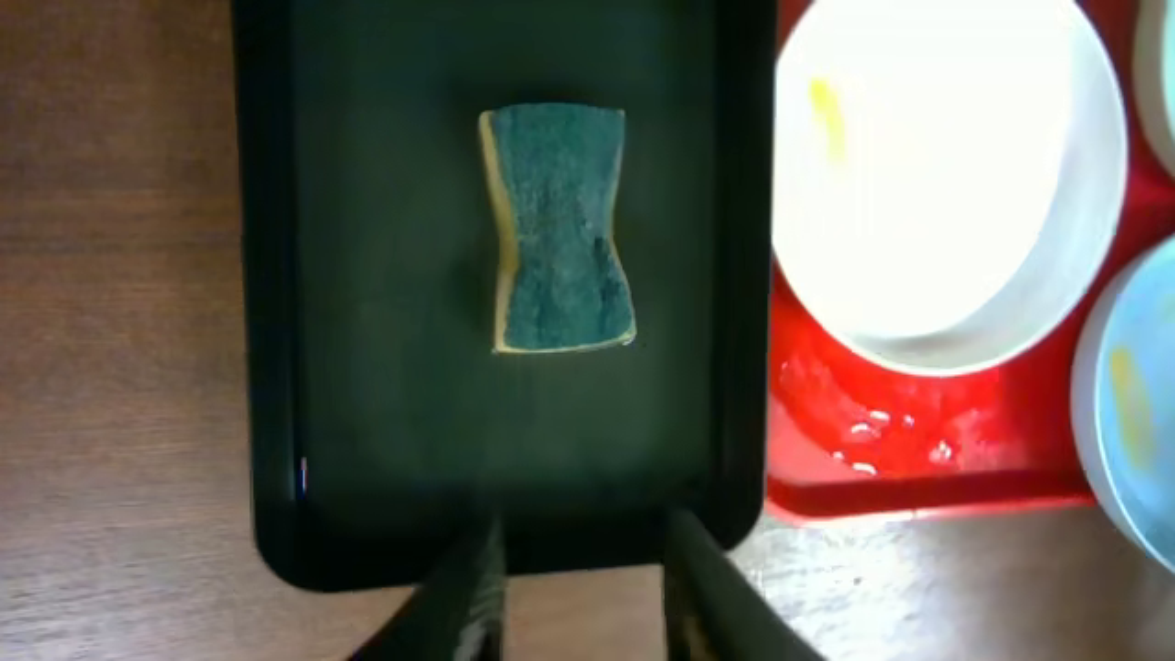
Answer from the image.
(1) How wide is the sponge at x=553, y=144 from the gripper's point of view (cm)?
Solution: About 4.3 cm.
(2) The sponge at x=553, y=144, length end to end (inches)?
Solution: About 3.6 in.
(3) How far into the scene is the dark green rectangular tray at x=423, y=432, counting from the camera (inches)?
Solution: About 9.6 in.
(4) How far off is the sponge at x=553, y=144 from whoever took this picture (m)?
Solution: About 0.217 m.
